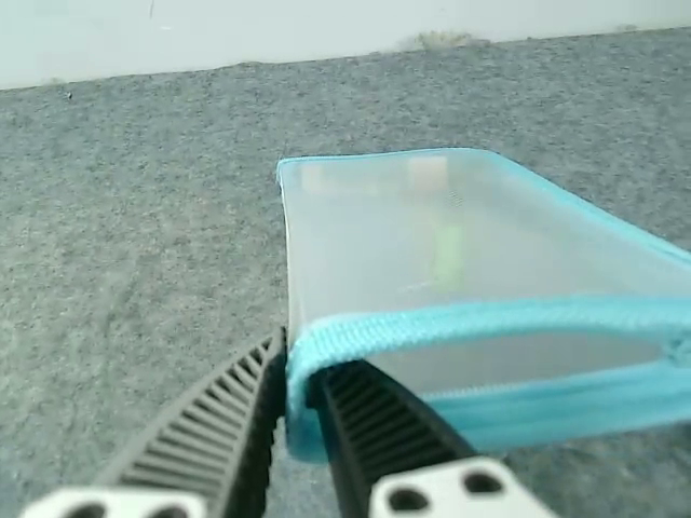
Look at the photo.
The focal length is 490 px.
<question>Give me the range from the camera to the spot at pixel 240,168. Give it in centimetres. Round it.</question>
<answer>approx. 33 centimeters</answer>
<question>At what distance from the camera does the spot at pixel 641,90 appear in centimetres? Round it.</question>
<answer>approx. 34 centimeters</answer>
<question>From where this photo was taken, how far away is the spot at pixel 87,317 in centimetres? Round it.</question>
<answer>approx. 26 centimeters</answer>
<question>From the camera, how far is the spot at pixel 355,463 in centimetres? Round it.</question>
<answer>approx. 8 centimeters</answer>
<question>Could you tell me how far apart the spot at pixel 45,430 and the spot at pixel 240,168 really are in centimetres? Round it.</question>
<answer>approx. 19 centimeters</answer>
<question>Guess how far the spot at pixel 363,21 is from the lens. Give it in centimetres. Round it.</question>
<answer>approx. 39 centimeters</answer>
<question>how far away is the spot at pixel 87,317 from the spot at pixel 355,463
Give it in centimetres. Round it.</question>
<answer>approx. 22 centimeters</answer>
